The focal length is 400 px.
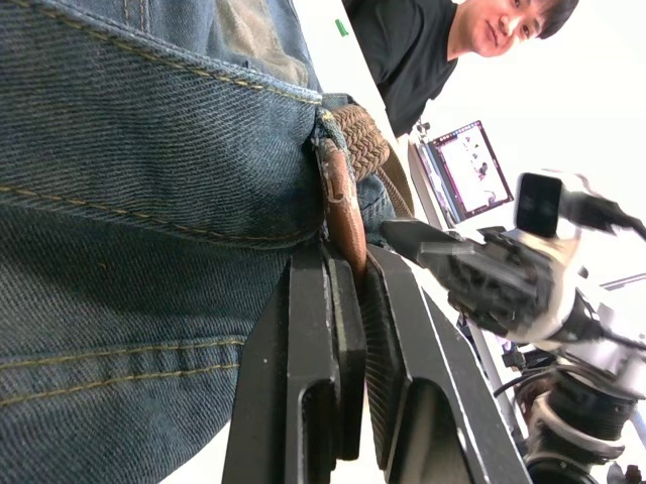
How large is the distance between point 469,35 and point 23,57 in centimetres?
109.4

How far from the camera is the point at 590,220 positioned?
0.754 feet

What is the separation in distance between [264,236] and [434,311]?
0.166 ft

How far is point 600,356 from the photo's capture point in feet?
0.863

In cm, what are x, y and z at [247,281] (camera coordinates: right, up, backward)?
(-1.9, -1.0, -10.5)

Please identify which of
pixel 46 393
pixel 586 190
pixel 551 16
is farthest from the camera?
pixel 551 16

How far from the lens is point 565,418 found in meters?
0.287

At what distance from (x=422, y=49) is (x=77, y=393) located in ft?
3.465

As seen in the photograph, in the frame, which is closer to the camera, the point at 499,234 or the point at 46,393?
the point at 46,393

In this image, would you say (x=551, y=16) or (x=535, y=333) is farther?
(x=551, y=16)

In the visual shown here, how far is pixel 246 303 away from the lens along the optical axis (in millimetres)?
105

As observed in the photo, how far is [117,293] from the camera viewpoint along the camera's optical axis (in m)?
0.088

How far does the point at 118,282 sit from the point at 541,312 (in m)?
0.235

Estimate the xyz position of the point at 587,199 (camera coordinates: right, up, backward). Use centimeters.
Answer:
(15.8, 2.5, -23.0)

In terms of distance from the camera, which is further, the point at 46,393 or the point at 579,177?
the point at 579,177

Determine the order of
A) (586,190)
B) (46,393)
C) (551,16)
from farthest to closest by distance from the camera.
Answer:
(551,16) > (586,190) > (46,393)

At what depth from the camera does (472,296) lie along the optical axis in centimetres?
24.3

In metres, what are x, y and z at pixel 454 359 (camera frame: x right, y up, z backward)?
(0.021, -0.018, -0.062)

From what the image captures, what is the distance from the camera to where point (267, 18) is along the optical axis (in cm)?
30.4

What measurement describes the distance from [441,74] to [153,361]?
1.060 metres

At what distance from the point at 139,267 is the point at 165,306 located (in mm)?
11

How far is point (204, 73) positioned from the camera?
0.078 m

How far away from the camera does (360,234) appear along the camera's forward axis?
82mm
